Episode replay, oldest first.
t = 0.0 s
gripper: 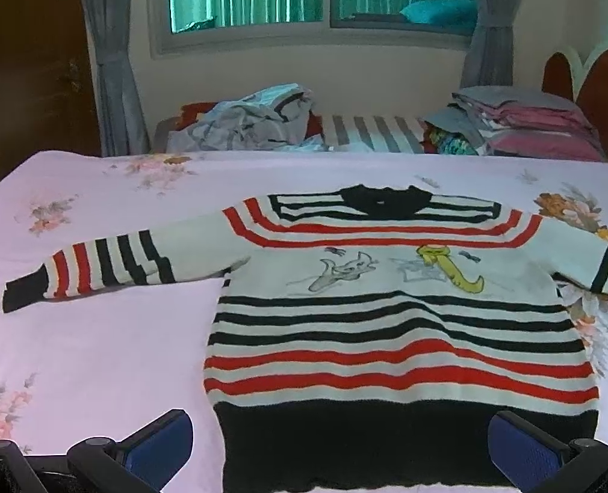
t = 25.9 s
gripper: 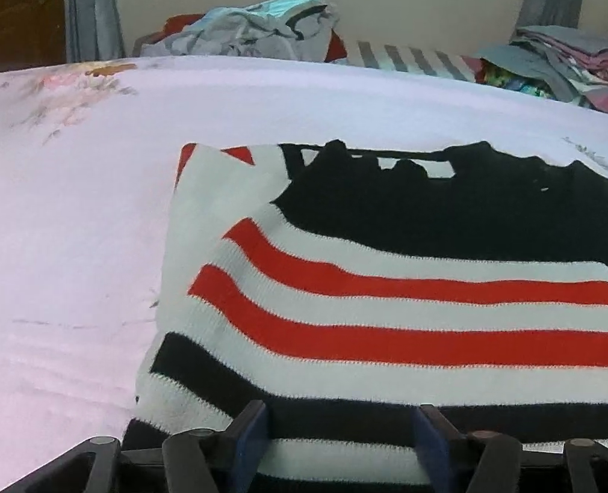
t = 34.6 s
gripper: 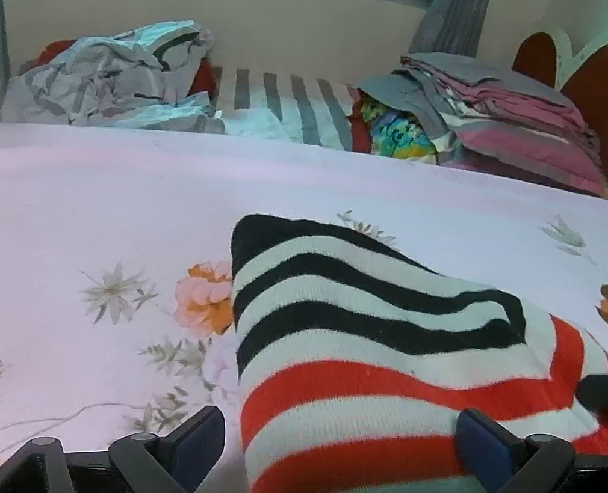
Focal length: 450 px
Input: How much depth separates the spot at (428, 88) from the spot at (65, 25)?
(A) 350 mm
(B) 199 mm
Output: (A) 350 mm
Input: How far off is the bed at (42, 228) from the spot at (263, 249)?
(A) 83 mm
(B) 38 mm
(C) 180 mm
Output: (C) 180 mm
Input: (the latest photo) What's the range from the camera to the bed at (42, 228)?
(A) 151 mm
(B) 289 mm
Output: (B) 289 mm
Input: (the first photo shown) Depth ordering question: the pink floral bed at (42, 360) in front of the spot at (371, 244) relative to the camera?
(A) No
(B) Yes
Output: (B) Yes
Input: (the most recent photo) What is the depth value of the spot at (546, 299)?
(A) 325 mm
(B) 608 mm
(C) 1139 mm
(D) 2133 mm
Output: (A) 325 mm
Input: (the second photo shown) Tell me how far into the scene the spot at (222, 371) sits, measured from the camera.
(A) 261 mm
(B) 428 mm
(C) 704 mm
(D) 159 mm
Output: (D) 159 mm
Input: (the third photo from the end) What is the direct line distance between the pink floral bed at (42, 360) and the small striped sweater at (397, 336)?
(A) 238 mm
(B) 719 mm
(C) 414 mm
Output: (C) 414 mm
